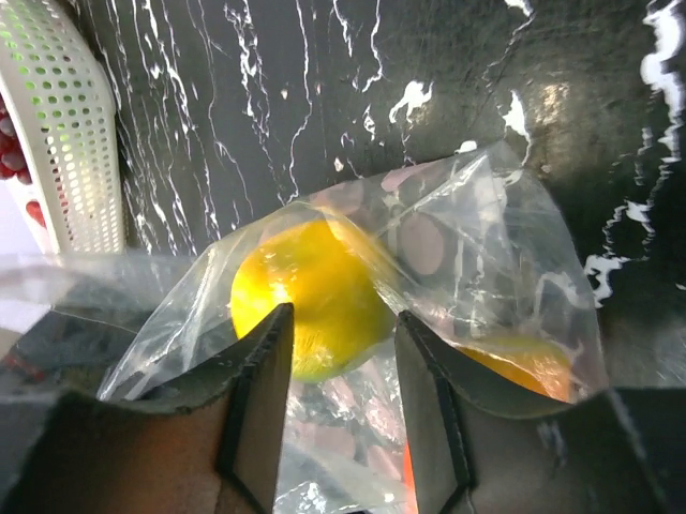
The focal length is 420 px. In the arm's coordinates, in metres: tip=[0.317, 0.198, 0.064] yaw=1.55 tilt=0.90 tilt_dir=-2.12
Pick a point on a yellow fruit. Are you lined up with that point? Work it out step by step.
Yellow fruit: at (311, 267)
Going straight down, the gripper lands at: (434, 267)
Offset right in the picture ≈ -0.022 m
Offset up in the picture ≈ 0.010 m
Picture right, in the arm's axes = (cos(yaw), sin(yaw)) = (cos(1.55), sin(1.55)) = (0.021, 1.000)
Picture up, in the arm's axes = (-sin(yaw), cos(yaw)) = (-1.000, 0.021)
Move = offset right · picture right + offset up · picture up = -0.022 · (0.021, 1.000) + 0.010 · (-1.000, 0.021) = (-0.010, -0.022) m
Target = tip + move = (0.317, 0.198) + (-0.010, -0.022) = (0.307, 0.176) m
Distance to move = √((-0.010)² + (-0.022)²) = 0.024 m
Lined up (within 0.02 m)? 0.024 ≥ 0.02, so no
